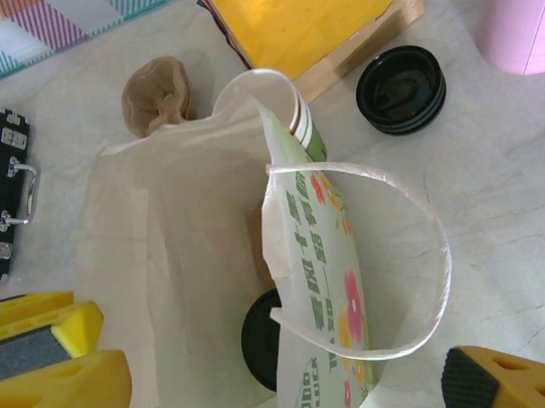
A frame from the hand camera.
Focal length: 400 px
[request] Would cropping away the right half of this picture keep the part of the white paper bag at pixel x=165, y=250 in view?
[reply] Yes.
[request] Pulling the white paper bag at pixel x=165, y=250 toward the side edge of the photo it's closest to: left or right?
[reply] Left.
